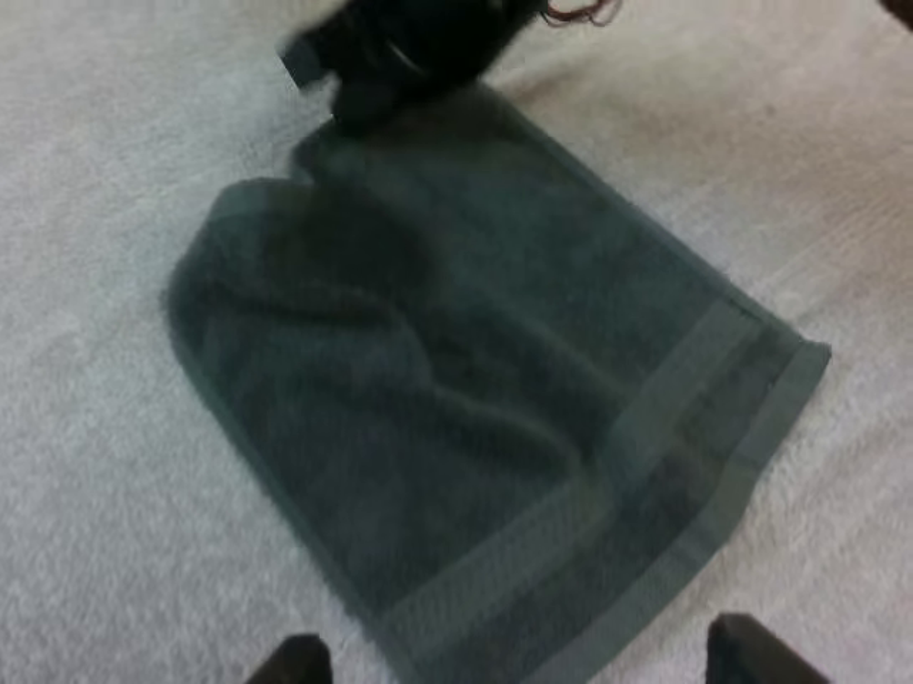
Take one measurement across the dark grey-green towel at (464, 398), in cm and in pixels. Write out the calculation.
Real size ≈ 27.2 cm
Endpoints: (214, 207), (694, 574)
Size in pixels = √((694 - 214)² + (574 - 207)²) = 604 px
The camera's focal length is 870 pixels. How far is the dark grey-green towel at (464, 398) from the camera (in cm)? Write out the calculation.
Depth = focal length · real size / size in pixels = 870 · 27.2 / 604 = 39.2 cm
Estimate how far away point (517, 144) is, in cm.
45.3
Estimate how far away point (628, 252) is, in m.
0.441
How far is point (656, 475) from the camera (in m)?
0.397
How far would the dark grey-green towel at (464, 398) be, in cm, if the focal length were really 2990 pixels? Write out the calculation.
Depth = focal length · real size / size in pixels = 2990 · 27.2 / 604 = 134.6 cm
